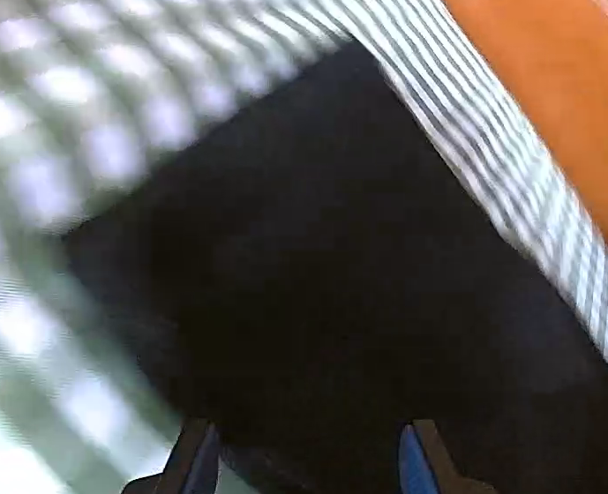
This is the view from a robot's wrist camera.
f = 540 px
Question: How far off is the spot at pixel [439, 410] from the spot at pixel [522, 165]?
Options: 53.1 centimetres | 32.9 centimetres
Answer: 32.9 centimetres

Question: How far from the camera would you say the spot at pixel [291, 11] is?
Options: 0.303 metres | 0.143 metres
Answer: 0.303 metres

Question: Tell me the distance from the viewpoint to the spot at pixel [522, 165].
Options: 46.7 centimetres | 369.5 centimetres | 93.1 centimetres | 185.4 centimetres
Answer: 46.7 centimetres

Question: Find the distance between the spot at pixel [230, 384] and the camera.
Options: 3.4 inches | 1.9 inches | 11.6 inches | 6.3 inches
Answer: 6.3 inches

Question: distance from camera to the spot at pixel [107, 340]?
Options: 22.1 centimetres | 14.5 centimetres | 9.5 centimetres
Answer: 14.5 centimetres

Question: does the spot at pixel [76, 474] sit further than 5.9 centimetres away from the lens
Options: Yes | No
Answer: Yes

